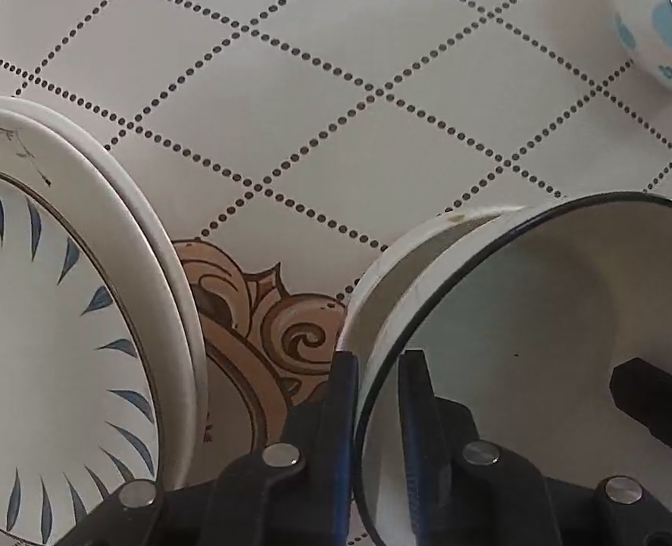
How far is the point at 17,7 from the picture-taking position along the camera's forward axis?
157mm

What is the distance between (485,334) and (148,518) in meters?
0.107

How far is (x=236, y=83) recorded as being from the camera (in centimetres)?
17.3

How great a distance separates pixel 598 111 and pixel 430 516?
0.629 feet

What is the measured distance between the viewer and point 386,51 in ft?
0.566

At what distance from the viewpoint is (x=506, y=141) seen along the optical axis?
182 mm

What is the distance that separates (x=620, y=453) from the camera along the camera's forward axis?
12.9cm

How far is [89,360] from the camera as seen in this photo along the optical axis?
0.559 ft

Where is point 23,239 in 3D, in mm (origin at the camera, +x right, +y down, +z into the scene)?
(-127, -11, 157)

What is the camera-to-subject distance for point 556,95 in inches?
7.02

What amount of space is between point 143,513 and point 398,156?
0.515ft

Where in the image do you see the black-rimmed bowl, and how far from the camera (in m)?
[553, 372], 0.139 m

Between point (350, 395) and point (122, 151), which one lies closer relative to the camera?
point (350, 395)

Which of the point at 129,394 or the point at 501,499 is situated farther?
the point at 129,394

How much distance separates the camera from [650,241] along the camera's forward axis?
10.2cm

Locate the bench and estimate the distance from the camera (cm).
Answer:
(295, 31), 16.9 cm

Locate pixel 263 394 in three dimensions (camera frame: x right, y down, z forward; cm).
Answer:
(-3.3, 5.4, 20.1)

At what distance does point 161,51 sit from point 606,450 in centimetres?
22.9

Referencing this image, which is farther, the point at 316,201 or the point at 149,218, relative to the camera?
the point at 316,201
